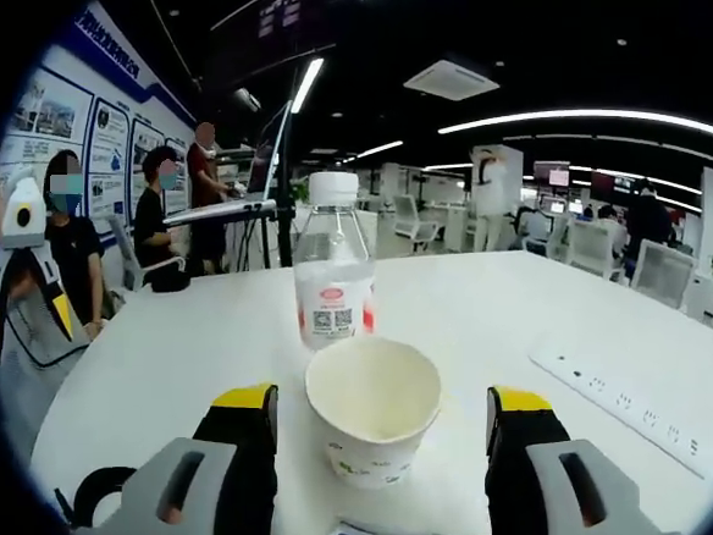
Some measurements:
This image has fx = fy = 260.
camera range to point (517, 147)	4.41m
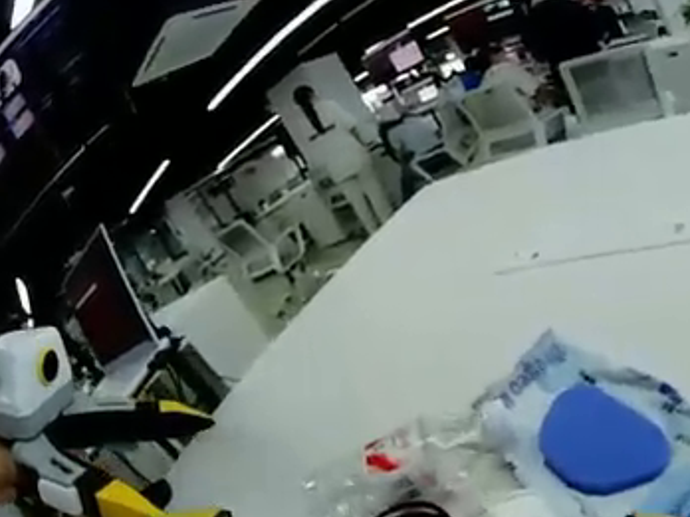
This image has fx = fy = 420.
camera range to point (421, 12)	5.09m
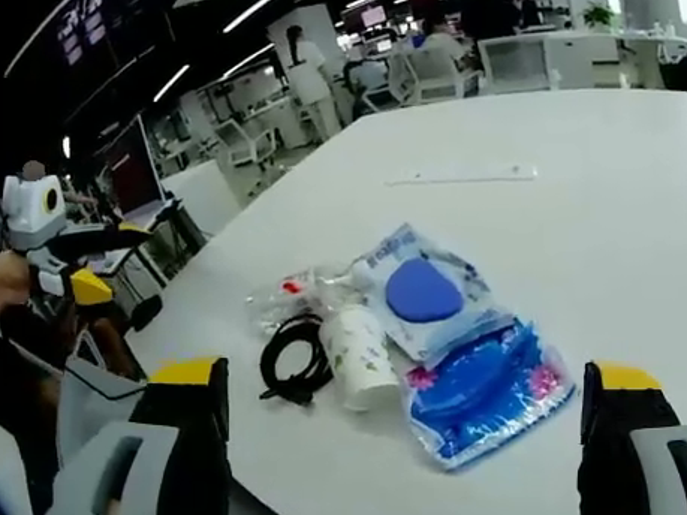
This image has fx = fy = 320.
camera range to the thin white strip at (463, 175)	0.55m
